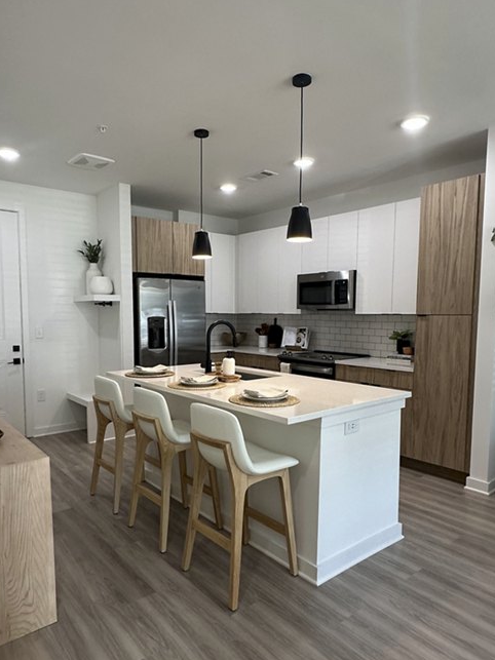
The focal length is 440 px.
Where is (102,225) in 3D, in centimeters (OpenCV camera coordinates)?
(-168, -120, 510)

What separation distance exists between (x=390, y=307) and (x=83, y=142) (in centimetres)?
311

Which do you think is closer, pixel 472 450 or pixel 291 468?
pixel 291 468

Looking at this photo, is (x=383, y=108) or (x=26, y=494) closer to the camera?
(x=26, y=494)

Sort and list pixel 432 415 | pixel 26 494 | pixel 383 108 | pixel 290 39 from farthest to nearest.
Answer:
1. pixel 432 415
2. pixel 383 108
3. pixel 290 39
4. pixel 26 494

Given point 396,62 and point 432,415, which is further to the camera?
point 432,415

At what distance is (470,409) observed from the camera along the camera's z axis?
3.57 metres

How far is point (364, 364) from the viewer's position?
4.31 metres

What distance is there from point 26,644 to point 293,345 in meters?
4.31

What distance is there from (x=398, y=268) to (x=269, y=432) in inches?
99.5

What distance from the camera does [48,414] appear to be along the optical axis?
4967 millimetres

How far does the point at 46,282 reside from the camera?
491 centimetres

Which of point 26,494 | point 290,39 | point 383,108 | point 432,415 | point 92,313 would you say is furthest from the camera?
point 92,313

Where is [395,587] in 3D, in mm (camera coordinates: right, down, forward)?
(755, 1316, 2223)

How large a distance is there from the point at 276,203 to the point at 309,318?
1.51m

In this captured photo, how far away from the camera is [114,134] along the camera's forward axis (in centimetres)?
339

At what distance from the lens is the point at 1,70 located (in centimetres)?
250

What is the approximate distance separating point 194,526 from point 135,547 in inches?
21.9

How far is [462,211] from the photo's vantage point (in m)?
3.65

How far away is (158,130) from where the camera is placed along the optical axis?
332 centimetres

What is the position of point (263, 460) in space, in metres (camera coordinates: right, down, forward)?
(0.08, 0.66, 2.21)

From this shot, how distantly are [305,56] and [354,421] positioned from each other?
1.95 m

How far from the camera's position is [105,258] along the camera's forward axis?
16.7 ft
